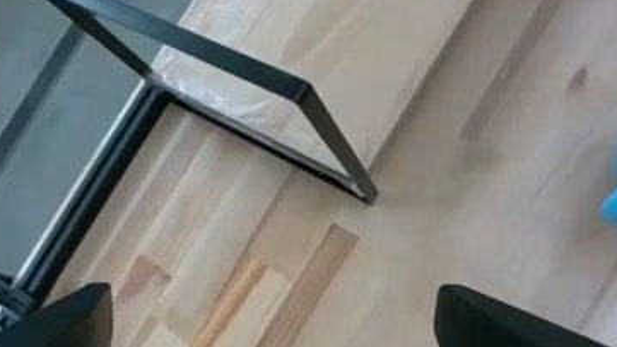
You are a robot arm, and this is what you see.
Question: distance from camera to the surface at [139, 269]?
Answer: 436 millimeters

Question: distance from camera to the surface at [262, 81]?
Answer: 250 millimeters

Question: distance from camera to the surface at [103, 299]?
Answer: 94 millimeters

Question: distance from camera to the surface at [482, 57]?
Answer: 421 millimeters

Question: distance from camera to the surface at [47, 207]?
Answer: 1537 millimeters

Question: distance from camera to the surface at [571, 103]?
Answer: 396 millimeters

